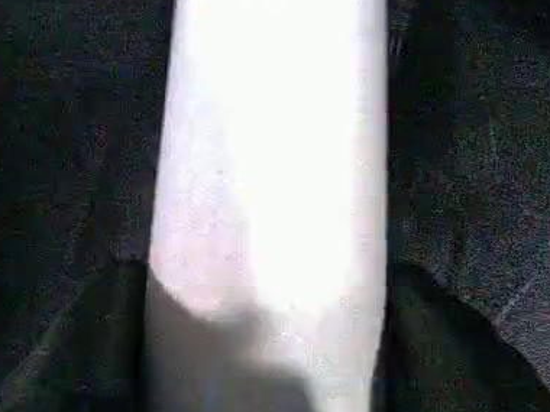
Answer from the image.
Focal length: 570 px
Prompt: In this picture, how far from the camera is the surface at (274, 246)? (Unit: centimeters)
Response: approx. 8 centimeters

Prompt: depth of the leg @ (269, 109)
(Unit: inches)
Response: approx. 4 inches

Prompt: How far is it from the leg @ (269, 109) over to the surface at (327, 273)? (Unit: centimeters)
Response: approx. 3 centimeters

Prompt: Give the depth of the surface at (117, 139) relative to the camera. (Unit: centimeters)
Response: approx. 15 centimeters

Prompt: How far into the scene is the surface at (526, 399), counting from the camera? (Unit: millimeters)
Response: approx. 69 millimeters

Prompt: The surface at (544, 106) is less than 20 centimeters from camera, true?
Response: yes

